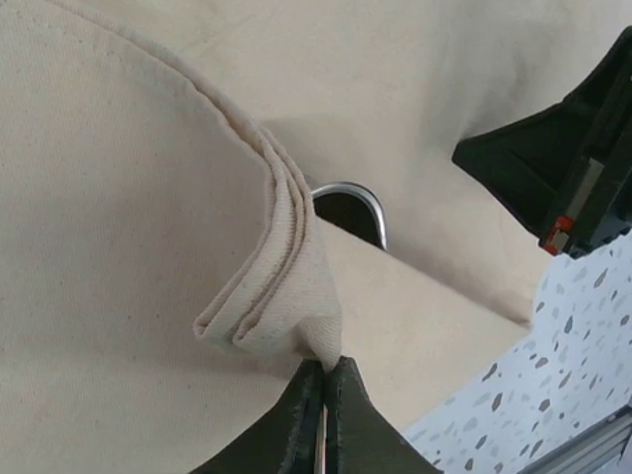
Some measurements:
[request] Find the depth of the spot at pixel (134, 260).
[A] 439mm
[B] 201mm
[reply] B
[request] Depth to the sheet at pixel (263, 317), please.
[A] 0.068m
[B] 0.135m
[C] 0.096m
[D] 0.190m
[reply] B
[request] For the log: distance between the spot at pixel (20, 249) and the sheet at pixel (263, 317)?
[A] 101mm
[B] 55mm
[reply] A
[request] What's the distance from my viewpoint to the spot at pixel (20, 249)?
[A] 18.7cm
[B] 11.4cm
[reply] A
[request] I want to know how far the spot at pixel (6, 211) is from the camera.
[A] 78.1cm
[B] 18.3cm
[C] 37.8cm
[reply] B
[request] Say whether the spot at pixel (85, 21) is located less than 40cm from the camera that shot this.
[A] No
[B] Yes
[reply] B
